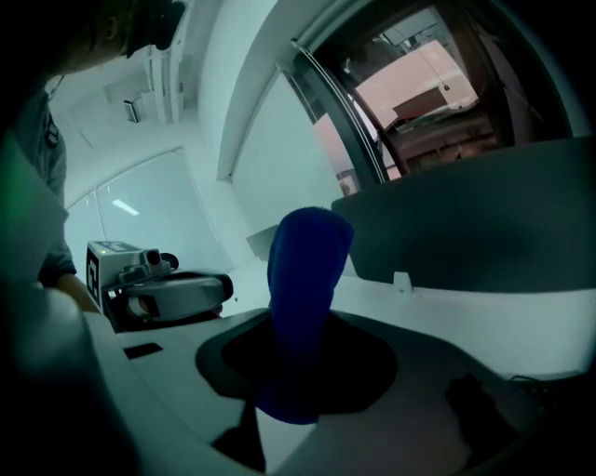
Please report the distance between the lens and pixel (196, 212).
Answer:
It's 126.1 cm away.
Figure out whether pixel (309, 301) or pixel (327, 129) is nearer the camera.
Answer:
Pixel (309, 301) is nearer.
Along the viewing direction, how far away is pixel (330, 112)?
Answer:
About 45.7 cm.
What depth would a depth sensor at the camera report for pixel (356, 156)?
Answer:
Roughly 48.9 cm.
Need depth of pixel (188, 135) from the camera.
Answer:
115.4 cm or so.
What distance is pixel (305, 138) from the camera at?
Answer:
It's roughly 52.3 cm from the lens.
